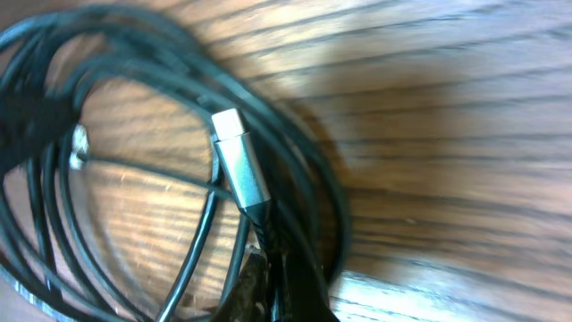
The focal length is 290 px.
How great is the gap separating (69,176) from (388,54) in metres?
0.146

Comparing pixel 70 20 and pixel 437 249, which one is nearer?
pixel 437 249

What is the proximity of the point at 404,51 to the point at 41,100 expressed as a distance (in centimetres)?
13.1

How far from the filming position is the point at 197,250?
0.375ft

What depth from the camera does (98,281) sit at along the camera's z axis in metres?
0.144

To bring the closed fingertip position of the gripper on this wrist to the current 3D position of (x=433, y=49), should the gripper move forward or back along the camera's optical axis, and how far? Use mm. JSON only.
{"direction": "back", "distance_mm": 19}

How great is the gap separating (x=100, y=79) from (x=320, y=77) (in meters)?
0.090

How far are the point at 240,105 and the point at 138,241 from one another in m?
0.082

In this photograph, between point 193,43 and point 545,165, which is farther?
point 193,43

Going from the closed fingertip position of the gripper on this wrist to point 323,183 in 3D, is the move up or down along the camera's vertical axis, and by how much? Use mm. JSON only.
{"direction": "up", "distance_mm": 27}

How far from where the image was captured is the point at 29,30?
0.404 feet

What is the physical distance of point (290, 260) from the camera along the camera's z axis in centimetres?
8.4

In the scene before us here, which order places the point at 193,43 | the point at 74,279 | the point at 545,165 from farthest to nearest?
1. the point at 74,279
2. the point at 193,43
3. the point at 545,165

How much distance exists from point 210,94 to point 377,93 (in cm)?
5.3

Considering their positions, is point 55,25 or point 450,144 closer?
point 450,144

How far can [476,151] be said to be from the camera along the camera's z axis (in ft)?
0.255

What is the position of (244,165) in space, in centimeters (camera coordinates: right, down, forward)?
(-1.1, 0.2, 8.2)

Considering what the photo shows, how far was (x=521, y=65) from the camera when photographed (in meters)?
0.071

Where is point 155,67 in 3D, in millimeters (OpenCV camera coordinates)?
(-45, -32, 101)

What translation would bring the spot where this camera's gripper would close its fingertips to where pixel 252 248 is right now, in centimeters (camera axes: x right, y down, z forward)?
(-1.1, -0.2, 1.3)

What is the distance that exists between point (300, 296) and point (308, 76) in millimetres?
61

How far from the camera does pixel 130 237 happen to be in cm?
13.0

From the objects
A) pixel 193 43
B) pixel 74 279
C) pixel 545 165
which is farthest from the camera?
pixel 74 279

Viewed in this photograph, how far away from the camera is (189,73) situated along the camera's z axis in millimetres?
99

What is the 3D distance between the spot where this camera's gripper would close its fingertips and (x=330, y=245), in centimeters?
1.7

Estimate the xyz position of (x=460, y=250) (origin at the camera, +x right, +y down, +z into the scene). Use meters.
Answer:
(0.052, 0.027, 0.084)

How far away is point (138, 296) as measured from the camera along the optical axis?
137 mm
